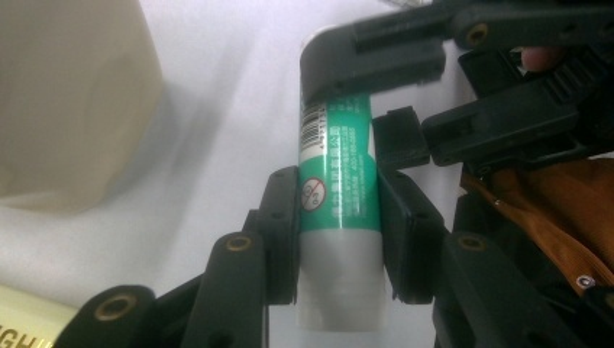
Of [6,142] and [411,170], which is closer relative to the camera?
[6,142]

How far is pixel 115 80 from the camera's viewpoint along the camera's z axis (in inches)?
4.06

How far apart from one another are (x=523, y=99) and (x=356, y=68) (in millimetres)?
73

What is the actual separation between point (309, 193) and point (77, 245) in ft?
0.352

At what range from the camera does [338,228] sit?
78 millimetres

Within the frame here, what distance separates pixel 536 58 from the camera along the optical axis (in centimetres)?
11.6

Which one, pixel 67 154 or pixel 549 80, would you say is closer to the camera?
pixel 67 154

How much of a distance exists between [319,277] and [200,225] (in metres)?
0.082

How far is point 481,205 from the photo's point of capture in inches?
11.24

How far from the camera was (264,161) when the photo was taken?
0.156 metres

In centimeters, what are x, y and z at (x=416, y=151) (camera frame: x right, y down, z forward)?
(4.1, -0.9, 11.9)

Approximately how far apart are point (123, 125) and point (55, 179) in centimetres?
3.3

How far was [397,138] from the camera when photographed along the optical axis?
123 mm

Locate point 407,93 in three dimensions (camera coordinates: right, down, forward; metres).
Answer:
(0.060, -0.049, 0.189)

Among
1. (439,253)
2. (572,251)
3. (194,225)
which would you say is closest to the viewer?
(439,253)

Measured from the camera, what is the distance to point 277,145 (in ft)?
0.524

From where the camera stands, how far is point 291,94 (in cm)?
17.0

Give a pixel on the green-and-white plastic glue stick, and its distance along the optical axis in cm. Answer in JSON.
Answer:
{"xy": [338, 218], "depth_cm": 7.8}
